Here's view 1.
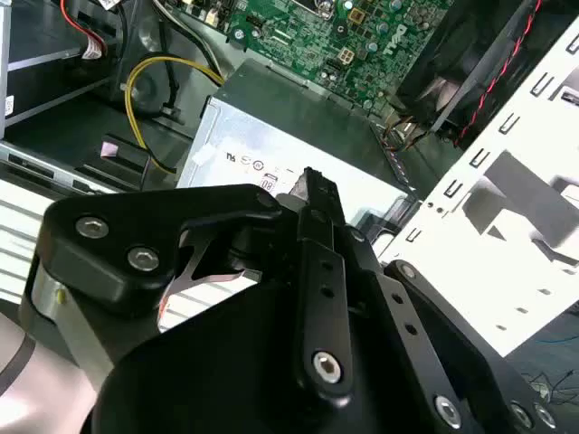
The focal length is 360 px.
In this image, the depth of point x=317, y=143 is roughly 223 millimeters.
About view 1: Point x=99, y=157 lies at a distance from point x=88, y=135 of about 87 millimeters.
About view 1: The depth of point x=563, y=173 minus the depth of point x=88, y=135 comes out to 80 millimeters.
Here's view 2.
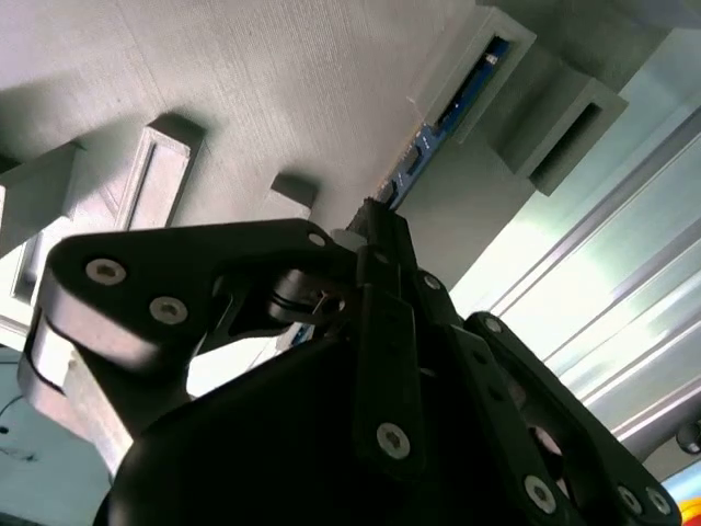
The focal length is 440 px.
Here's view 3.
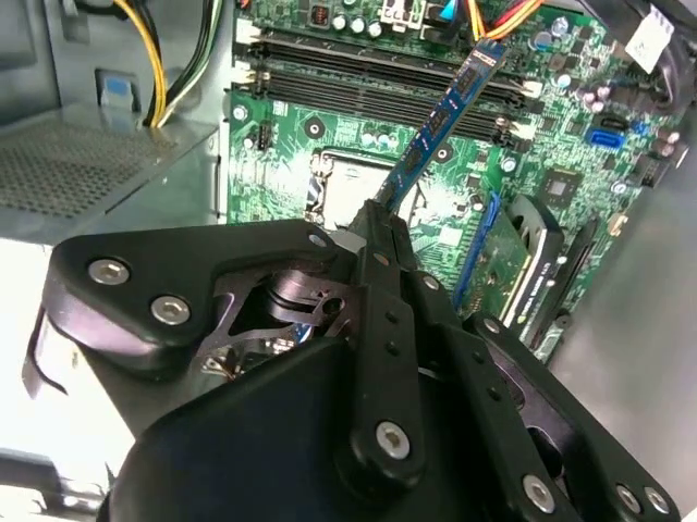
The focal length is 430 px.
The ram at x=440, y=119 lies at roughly 164 millimeters from the camera.
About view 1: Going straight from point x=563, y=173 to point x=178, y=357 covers 442 millimeters.
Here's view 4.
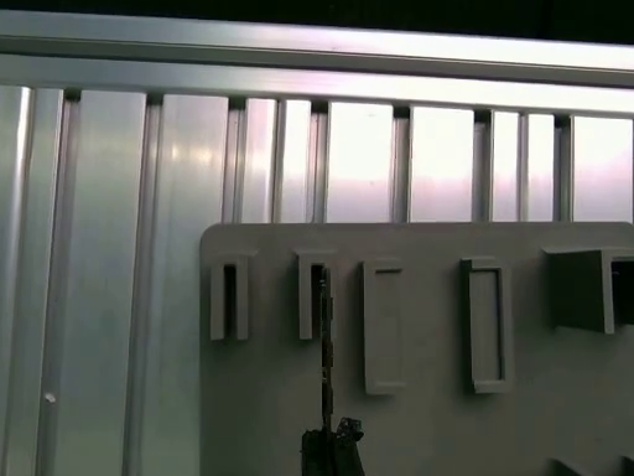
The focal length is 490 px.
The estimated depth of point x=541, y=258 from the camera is 230 millimeters.
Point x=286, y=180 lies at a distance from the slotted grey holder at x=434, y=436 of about 135 millimeters.
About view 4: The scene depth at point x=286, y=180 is 232 millimeters.
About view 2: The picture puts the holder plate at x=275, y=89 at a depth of 150 millimeters.
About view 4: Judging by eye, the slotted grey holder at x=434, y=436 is 222 millimeters from the camera.
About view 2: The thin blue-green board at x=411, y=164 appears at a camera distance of 150 millimeters.
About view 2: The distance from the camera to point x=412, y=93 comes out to 145 millimeters.
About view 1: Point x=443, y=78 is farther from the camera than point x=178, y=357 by 155 millimeters.
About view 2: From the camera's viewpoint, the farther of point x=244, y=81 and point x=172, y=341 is point x=244, y=81.
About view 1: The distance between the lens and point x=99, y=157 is 224 millimeters.
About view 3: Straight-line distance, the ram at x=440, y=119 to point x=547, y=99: 101 millimeters.
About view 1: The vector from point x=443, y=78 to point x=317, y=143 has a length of 86 millimeters.
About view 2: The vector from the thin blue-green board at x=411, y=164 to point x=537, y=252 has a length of 76 millimeters.
